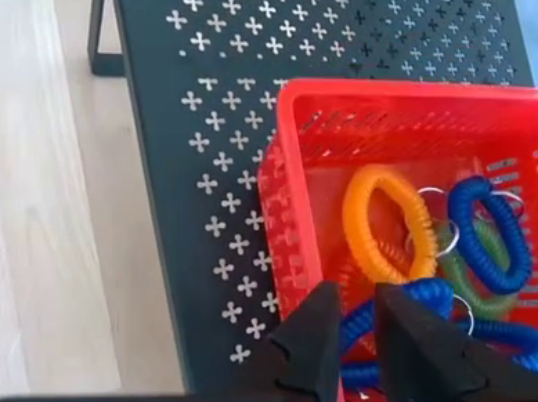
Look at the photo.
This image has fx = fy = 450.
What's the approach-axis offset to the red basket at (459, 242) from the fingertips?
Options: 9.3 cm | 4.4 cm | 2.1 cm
9.3 cm
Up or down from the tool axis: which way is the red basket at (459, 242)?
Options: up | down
down
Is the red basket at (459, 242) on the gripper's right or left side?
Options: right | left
right
